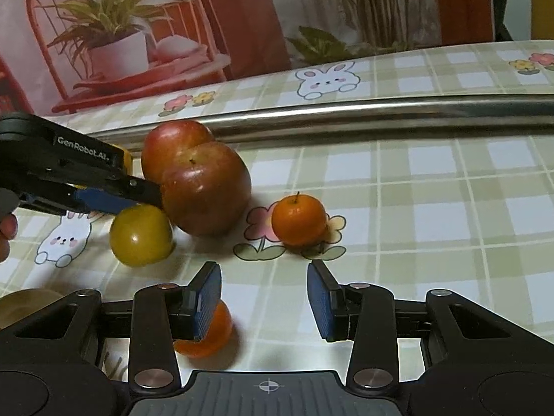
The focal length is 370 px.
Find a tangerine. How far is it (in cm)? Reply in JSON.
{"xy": [299, 219], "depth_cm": 22.8}
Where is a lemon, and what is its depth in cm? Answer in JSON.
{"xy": [141, 232], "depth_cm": 24.7}
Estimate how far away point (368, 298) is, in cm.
9.2
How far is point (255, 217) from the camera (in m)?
0.274
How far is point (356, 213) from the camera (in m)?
0.248
